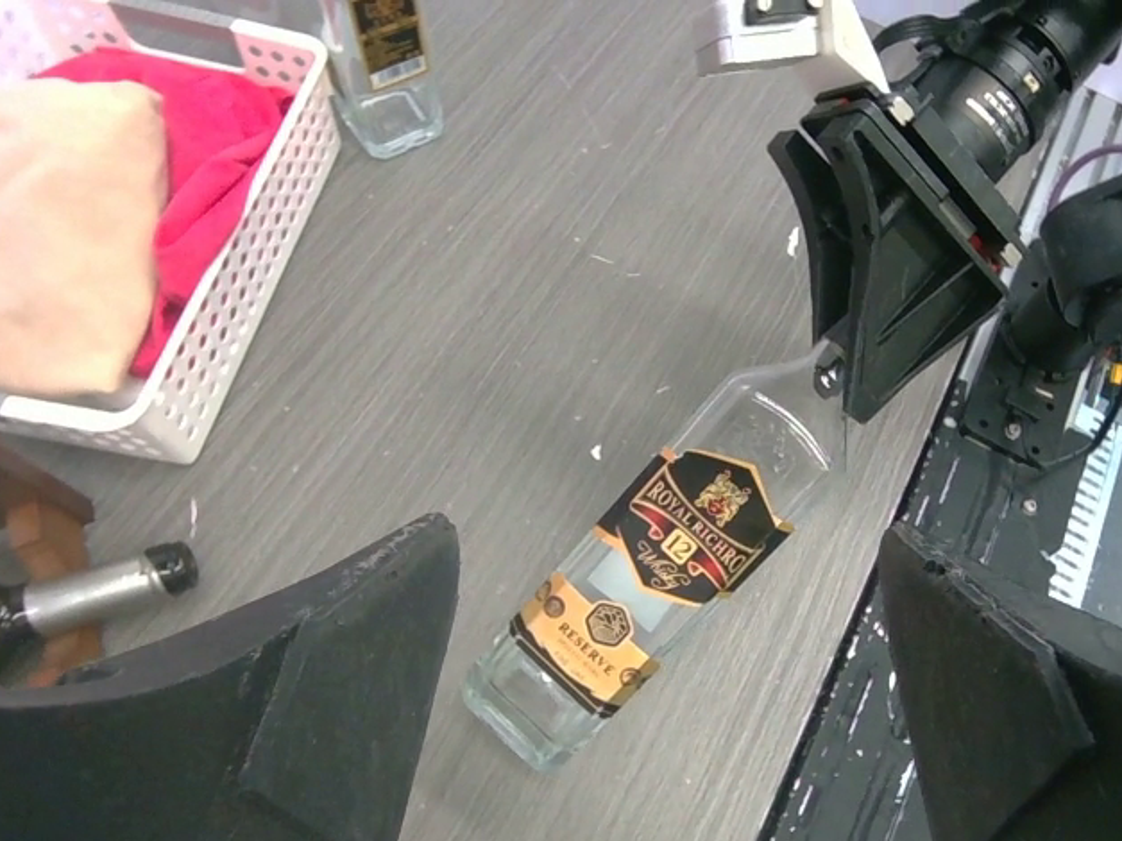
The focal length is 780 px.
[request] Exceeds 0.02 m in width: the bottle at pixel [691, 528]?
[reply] yep
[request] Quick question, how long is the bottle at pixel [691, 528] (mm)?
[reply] 225
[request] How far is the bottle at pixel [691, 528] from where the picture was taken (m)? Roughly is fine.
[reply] 0.33
